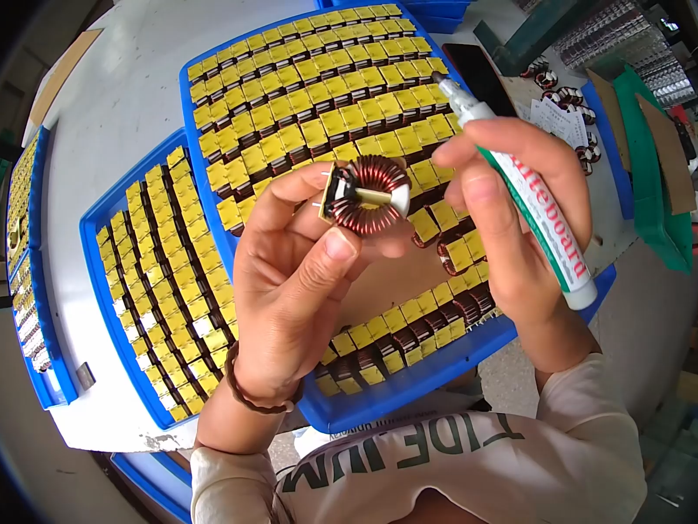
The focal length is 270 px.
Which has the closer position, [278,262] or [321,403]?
[278,262]

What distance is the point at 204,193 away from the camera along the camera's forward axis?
0.212 metres

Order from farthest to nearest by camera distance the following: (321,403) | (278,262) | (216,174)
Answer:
(321,403), (216,174), (278,262)

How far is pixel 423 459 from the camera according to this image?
184mm

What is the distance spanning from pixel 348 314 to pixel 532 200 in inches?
7.24

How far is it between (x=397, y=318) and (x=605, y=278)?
769mm

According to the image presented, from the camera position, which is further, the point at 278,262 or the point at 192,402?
the point at 192,402

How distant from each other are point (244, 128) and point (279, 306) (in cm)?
17.7

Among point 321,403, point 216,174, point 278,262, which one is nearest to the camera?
point 278,262

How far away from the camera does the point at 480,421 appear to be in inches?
7.59

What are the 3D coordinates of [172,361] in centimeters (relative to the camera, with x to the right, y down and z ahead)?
(-20.6, 11.2, 24.6)

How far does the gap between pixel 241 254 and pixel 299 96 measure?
0.165 m

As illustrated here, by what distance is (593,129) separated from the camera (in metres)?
0.333

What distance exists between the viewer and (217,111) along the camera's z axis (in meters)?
0.209

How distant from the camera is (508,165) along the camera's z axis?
86 mm

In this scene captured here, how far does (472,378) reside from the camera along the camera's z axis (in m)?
0.383

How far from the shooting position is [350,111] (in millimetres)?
214

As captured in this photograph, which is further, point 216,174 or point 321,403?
point 321,403

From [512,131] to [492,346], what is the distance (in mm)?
218

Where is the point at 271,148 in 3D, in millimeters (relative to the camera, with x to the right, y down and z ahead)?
(-68, -96, 211)

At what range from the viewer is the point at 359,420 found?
216mm

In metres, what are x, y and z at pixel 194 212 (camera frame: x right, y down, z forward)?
(-0.165, -0.051, 0.249)

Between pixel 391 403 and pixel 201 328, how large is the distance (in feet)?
0.672
